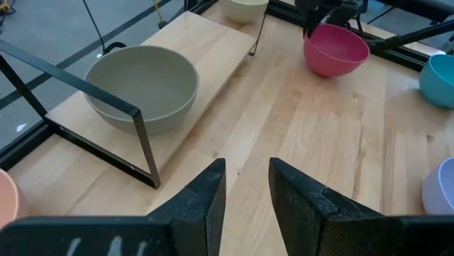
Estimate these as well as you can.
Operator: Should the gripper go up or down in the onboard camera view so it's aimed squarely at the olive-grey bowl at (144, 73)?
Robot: up
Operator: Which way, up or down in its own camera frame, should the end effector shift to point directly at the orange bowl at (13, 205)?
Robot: down
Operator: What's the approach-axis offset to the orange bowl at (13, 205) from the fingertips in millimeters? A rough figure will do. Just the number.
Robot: 108
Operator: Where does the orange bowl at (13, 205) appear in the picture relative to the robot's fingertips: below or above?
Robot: below
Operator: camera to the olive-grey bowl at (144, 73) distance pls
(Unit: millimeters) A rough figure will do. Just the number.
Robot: 362
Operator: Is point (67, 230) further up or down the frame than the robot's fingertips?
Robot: down
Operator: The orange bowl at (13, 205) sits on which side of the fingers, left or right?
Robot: left
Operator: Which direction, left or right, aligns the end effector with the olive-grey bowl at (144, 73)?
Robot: left
